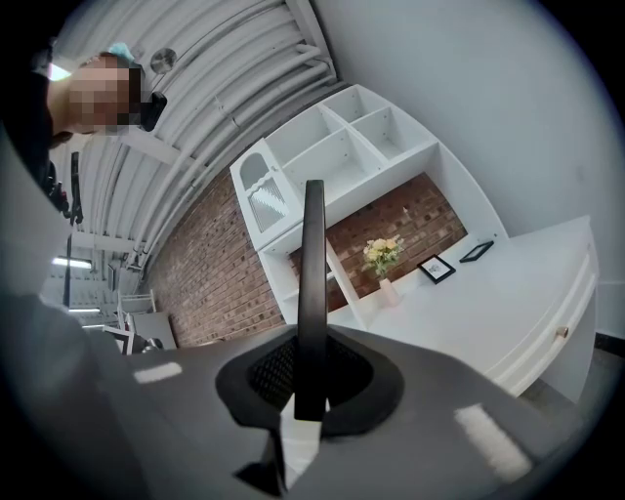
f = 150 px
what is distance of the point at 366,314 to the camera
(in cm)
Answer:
About 64.3 centimeters
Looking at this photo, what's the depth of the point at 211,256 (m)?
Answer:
About 1.217 meters
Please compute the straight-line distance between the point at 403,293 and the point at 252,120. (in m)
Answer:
About 1.786 meters
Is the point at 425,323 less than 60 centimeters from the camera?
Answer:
Yes
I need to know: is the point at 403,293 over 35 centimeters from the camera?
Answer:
Yes
